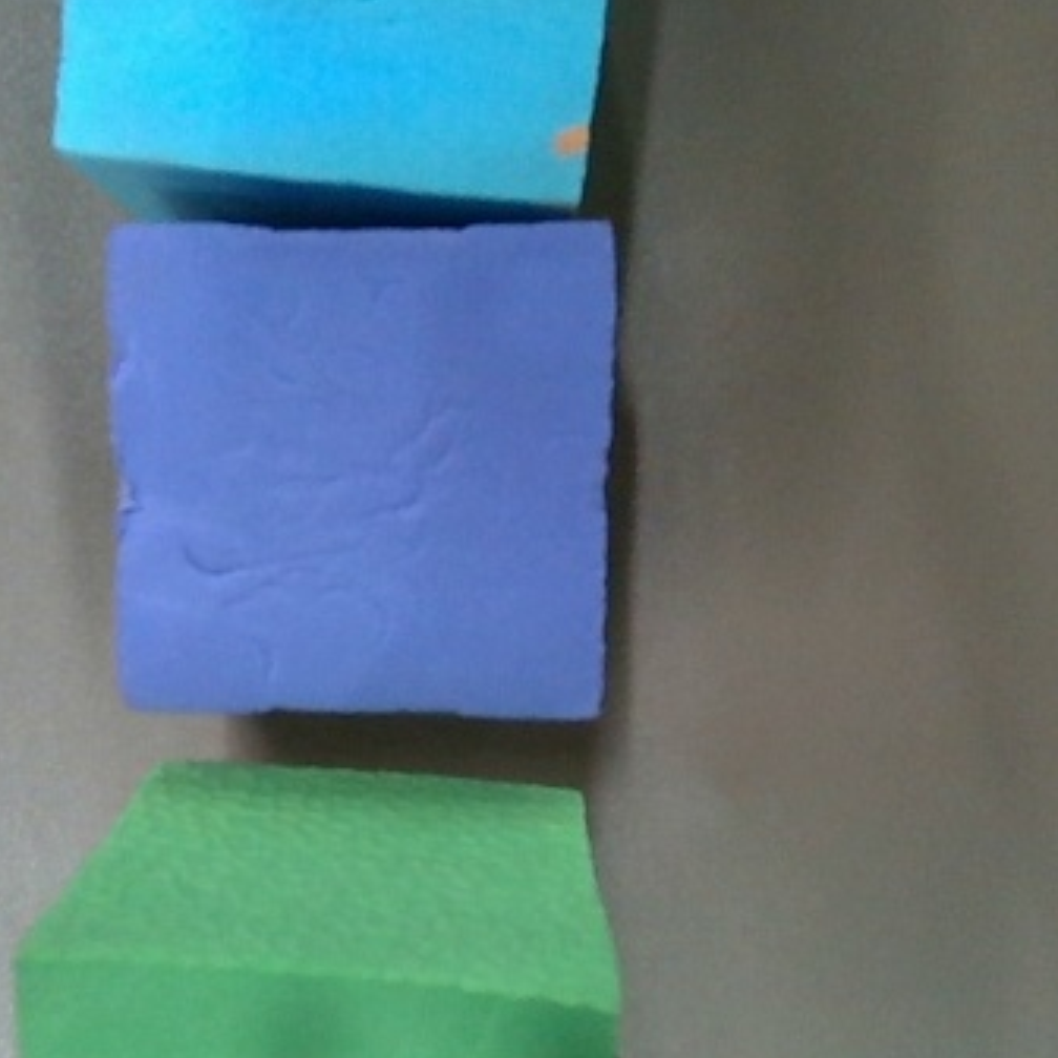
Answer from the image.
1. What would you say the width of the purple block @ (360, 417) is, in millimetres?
58
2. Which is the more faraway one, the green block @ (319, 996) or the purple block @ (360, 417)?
purple block
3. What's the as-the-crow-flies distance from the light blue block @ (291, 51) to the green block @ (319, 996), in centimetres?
10.4
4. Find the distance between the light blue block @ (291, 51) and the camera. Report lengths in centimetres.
13.9
